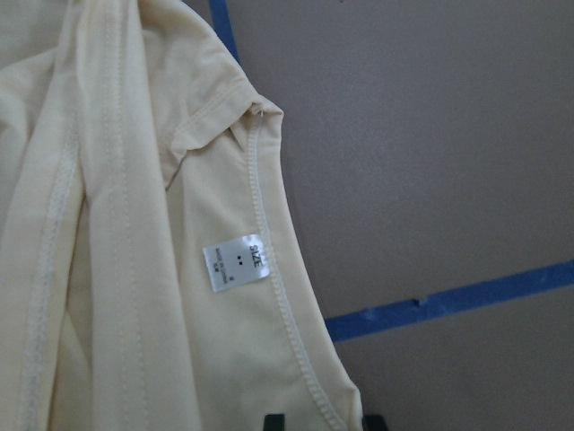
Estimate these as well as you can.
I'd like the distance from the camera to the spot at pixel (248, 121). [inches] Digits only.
8.3

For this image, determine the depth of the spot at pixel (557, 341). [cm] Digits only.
16.8

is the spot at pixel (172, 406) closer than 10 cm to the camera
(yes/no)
No

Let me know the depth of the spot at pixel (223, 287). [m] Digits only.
0.178

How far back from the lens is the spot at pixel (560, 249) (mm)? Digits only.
186

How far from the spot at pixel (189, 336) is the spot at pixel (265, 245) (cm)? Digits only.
4.9

